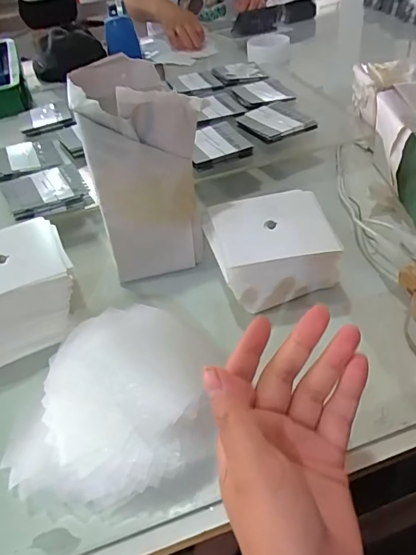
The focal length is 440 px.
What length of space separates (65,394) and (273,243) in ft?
0.686

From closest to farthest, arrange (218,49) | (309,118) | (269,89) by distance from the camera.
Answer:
(309,118) → (269,89) → (218,49)

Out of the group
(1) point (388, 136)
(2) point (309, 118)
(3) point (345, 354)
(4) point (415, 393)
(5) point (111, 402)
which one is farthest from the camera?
(2) point (309, 118)

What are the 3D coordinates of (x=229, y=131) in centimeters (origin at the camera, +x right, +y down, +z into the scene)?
(2.9, -19.2, 58.0)

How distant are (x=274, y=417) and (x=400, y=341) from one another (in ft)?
0.590

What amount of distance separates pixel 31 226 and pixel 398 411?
36.4 cm

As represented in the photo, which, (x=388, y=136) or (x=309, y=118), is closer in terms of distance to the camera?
(x=388, y=136)

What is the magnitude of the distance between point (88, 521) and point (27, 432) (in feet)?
0.271

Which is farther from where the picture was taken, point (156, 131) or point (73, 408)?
point (156, 131)

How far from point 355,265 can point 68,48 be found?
0.864 m

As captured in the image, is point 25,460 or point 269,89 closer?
point 25,460

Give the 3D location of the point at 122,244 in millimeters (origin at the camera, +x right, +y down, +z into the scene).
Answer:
(-86, -33, 441)

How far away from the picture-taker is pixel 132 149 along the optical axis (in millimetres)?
376

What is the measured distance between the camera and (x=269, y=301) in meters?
0.420

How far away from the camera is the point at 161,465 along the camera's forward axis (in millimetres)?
293

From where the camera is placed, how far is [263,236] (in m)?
0.399

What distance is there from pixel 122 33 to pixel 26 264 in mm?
808

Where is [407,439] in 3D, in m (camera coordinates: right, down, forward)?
(0.147, 0.119, 0.326)

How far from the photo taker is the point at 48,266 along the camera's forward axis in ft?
1.252

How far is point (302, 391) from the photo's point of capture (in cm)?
27.2

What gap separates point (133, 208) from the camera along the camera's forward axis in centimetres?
41.7

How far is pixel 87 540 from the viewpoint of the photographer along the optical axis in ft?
0.966

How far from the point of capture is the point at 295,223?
0.405 metres
